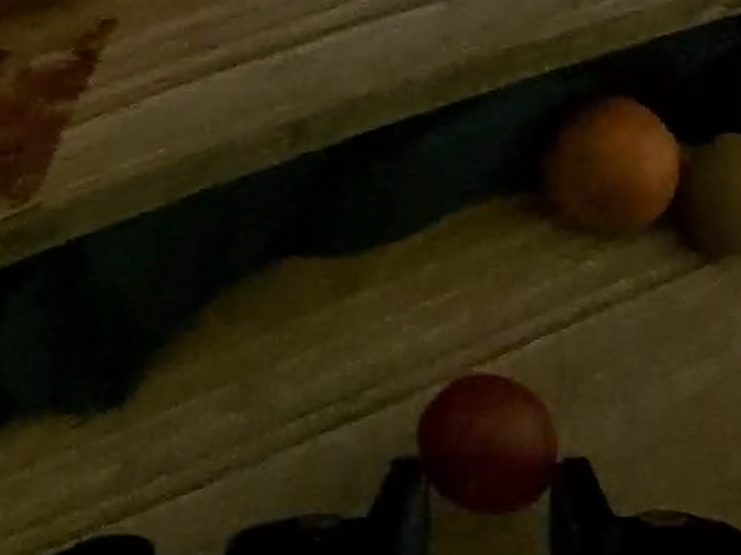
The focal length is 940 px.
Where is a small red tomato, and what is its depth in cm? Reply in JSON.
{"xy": [482, 433], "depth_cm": 15.9}
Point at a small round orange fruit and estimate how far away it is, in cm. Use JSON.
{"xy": [615, 163], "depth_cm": 20.9}
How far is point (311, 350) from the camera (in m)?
0.20
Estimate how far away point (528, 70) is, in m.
0.18
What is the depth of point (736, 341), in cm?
21.9
